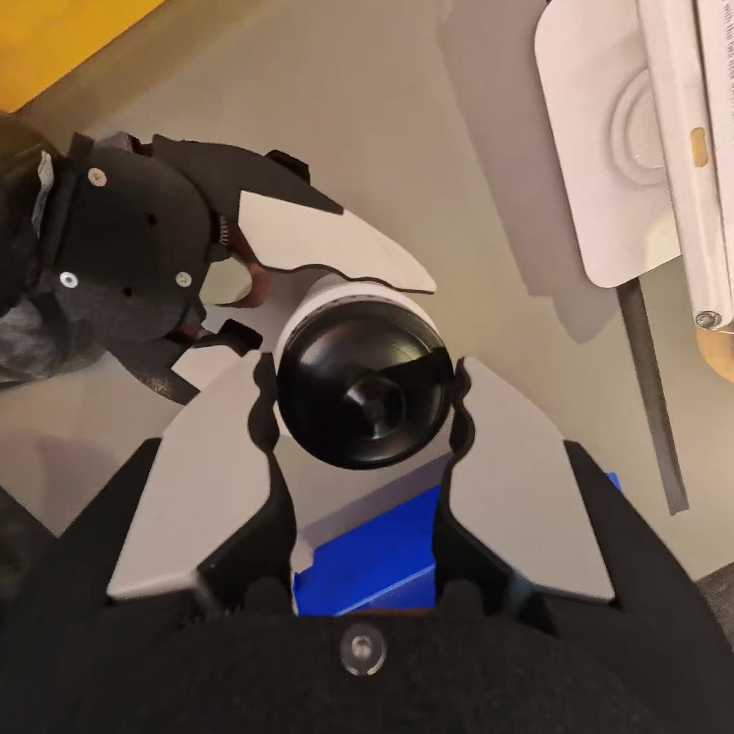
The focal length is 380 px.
Query: How far away does the spot at <635, 449> sit from the point where this was shot? Measure in metres.
Result: 0.418 meters
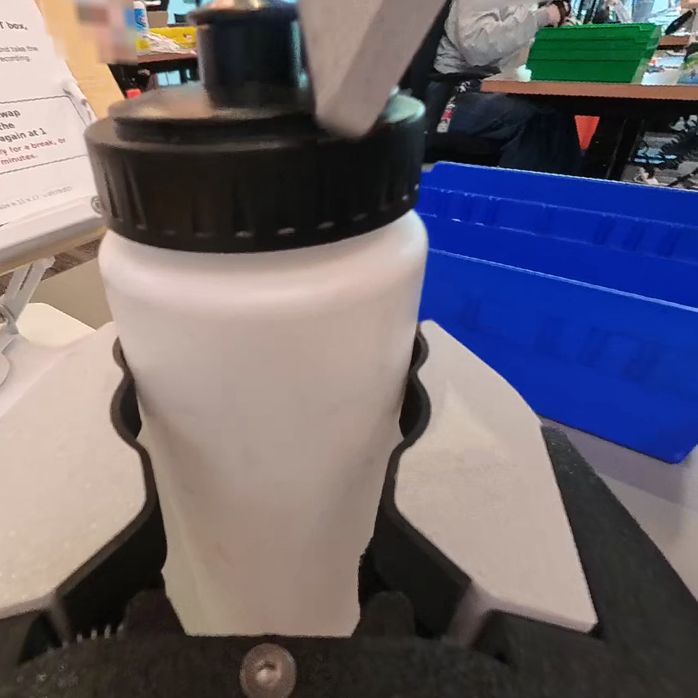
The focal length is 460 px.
Query: How far away does the spot at <596, 625> sit from the point where this was shot? Measure in metres.
Result: 0.063 meters
